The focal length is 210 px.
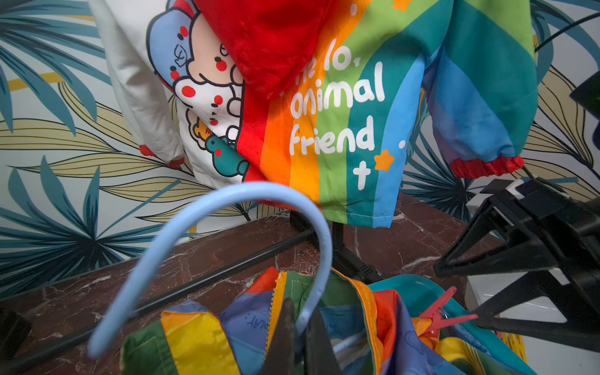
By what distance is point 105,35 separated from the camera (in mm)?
248

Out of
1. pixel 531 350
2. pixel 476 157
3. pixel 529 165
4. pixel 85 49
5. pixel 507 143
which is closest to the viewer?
pixel 507 143

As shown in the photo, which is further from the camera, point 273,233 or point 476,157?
point 273,233

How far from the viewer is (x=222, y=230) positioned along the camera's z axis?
0.577 meters

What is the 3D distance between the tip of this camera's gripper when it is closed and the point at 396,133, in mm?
186

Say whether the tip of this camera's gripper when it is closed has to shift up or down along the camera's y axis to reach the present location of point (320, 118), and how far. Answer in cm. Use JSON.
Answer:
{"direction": "up", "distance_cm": 12.2}

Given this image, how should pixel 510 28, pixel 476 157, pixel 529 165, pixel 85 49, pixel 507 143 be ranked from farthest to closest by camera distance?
pixel 529 165
pixel 85 49
pixel 476 157
pixel 507 143
pixel 510 28

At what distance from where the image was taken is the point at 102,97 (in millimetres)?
425

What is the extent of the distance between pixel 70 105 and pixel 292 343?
59.4 centimetres

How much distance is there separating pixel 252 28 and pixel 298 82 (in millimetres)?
68

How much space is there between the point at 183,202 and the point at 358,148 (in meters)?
0.497

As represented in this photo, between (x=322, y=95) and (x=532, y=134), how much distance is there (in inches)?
19.95

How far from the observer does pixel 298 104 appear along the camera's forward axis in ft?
0.828

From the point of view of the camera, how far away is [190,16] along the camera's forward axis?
8.81 inches

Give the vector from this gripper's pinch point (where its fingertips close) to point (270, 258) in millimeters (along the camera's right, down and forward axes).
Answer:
(-64, 99, 375)

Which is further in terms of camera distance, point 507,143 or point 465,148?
point 465,148

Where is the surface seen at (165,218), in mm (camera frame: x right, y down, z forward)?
(-347, 76, 544)

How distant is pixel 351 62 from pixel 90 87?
51.2 cm

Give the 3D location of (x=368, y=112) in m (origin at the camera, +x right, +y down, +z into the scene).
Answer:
(0.070, -0.071, 0.214)

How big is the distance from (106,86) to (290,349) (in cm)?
57.8

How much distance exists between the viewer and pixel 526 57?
16.7 cm

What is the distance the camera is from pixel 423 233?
50.9 cm

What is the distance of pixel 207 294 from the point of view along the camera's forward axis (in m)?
0.397

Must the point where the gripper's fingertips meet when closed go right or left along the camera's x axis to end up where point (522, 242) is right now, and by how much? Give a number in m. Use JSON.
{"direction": "right", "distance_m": 0.160}

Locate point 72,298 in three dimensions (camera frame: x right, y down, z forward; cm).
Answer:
(-44.9, 20.7, 41.4)

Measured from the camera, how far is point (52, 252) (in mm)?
465
